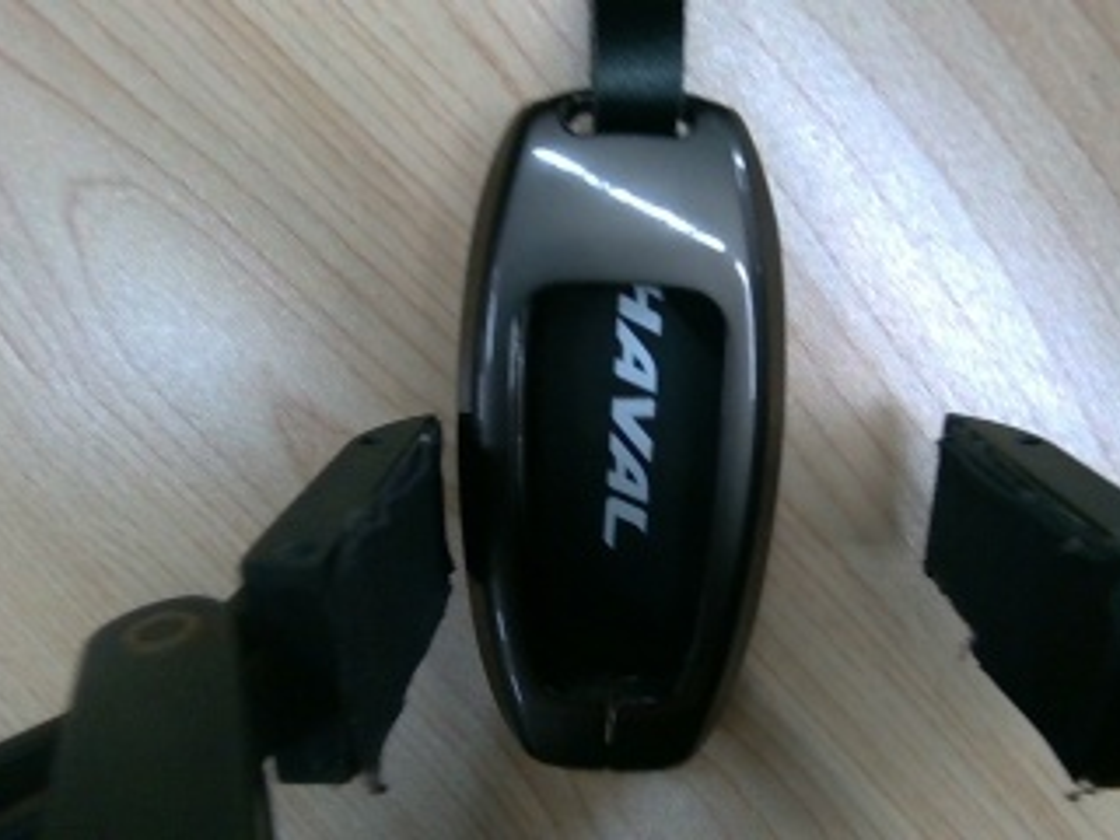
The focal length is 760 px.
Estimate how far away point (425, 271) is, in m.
0.109
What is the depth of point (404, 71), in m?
0.106
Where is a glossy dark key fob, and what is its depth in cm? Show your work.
Position in the image: (621, 393)
Edges: (621, 134), (621, 768)
Apparent span = 768 − 134 = 634 px
Real span ≈ 8.2 cm
Distance = focal length × real span ÷ apparent span = 760 × 8.2 ÷ 634 = 9.8 cm
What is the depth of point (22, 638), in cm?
11.9
